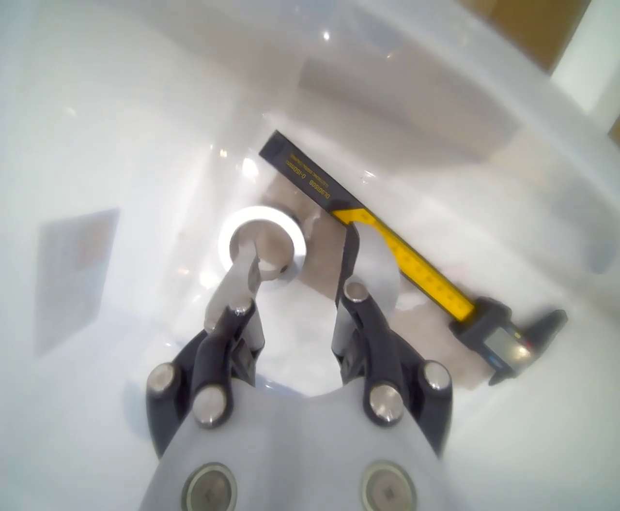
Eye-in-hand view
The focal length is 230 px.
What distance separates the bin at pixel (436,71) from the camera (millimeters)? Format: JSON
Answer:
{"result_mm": 116}
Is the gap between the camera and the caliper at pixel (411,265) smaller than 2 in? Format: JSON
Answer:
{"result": false}
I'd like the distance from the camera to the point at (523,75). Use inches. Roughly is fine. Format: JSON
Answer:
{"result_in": 5}
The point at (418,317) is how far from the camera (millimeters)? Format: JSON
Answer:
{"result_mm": 157}
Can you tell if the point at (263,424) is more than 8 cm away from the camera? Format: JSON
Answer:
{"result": false}
